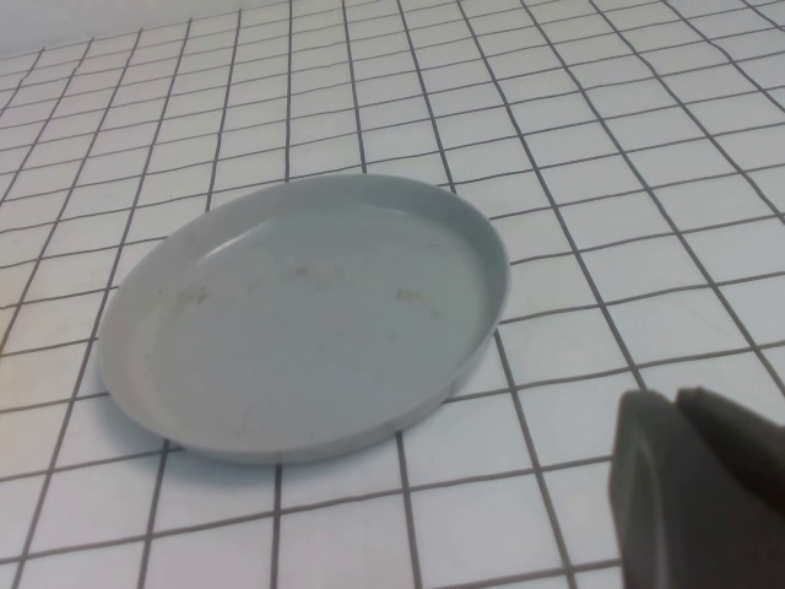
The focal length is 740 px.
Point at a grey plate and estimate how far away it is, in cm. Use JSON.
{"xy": [308, 319], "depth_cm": 37.0}
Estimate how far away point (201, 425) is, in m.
0.33
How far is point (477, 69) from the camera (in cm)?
56.5
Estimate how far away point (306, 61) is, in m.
0.64
